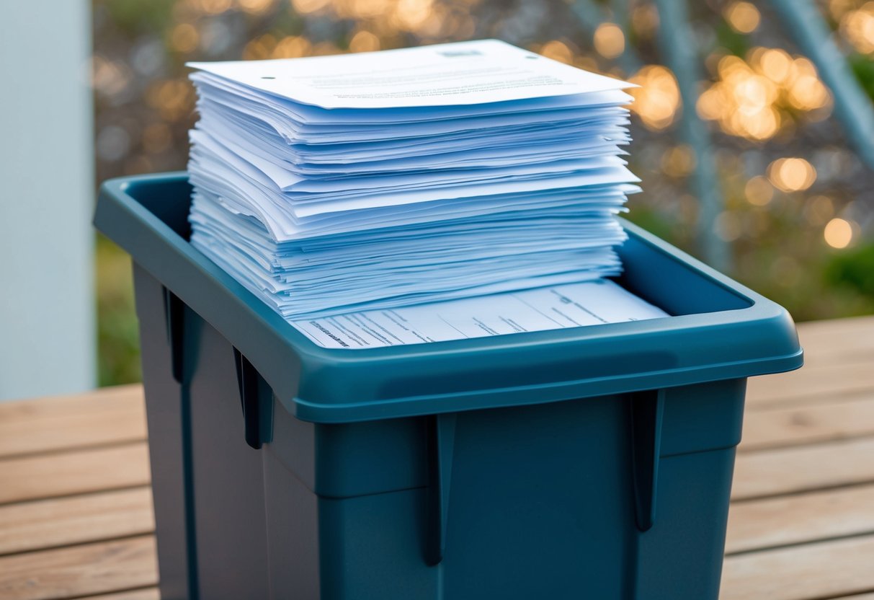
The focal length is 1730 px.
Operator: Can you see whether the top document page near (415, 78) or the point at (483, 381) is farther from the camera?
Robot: Seen from the camera, of the top document page near (415, 78) and the point at (483, 381) the further one is the top document page near (415, 78).
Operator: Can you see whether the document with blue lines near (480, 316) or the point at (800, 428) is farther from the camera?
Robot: Seen from the camera, of the document with blue lines near (480, 316) and the point at (800, 428) the further one is the point at (800, 428).
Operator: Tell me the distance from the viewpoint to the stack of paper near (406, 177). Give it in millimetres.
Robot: The stack of paper near (406, 177) has a depth from the camera of 1078 millimetres.
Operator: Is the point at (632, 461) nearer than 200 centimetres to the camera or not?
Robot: Yes.
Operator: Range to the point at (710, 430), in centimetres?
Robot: The point at (710, 430) lies at roughly 105.6 centimetres from the camera.
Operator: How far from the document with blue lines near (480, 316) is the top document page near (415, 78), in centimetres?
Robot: The 3D distance between the top document page near (415, 78) and the document with blue lines near (480, 316) comes to 17.2 centimetres.
